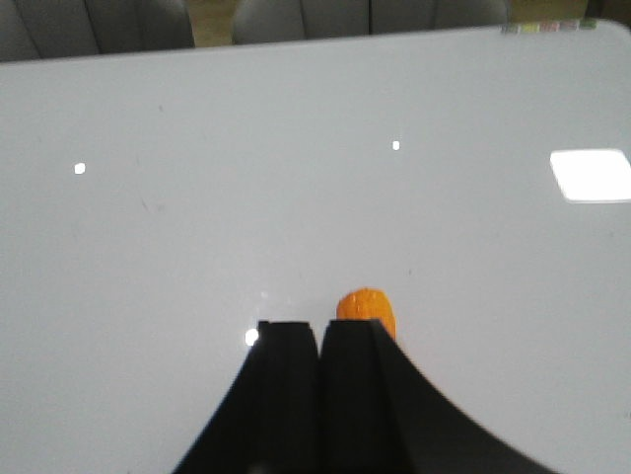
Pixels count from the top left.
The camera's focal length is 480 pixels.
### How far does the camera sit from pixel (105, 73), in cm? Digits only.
76.8

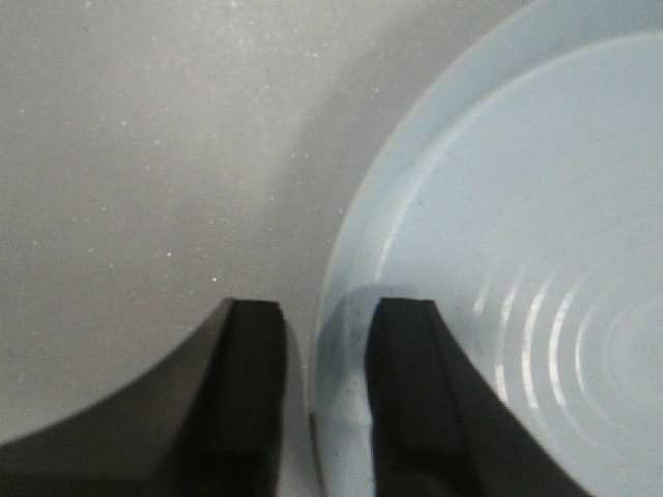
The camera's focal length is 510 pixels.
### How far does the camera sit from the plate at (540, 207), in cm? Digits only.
12.3

